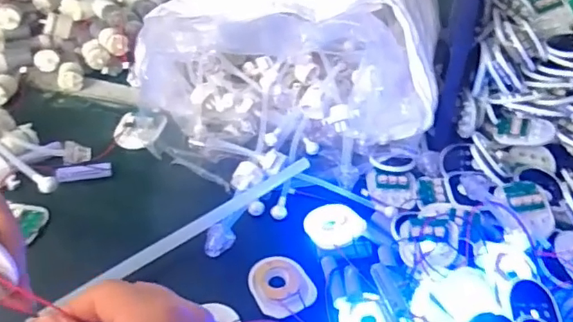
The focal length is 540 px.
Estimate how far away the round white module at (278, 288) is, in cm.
46.3
